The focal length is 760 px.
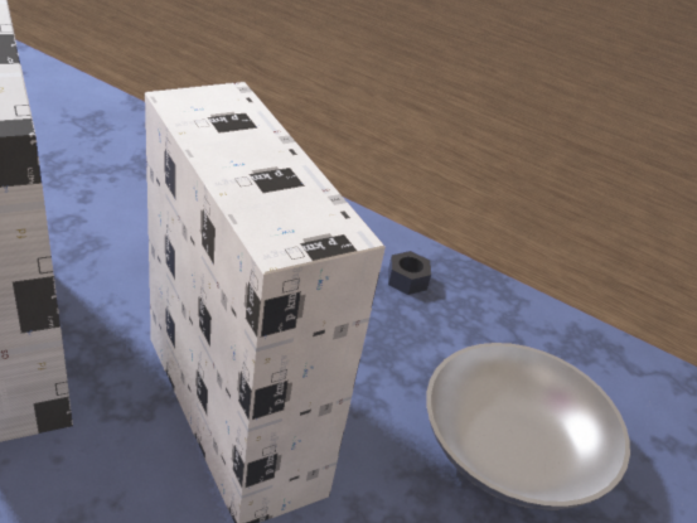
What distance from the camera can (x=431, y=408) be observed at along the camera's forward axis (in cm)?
47.6

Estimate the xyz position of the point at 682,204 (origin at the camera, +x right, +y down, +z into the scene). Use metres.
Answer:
(0.904, -0.153, 2.082)

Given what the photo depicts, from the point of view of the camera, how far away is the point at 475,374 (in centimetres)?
52.8

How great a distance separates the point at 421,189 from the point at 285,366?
1.628 metres

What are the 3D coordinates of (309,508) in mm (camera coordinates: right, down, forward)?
(-23, 145, 445)

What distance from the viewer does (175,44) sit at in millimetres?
2406

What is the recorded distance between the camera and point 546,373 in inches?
20.93

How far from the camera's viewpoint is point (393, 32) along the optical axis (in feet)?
9.007

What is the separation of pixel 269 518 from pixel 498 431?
0.166 metres

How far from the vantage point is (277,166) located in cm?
37.2

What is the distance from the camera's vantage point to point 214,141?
0.382m

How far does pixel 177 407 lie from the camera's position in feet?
1.602

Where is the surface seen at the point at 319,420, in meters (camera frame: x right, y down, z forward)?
(-0.015, 0.083, 0.396)

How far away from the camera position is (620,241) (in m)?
1.898
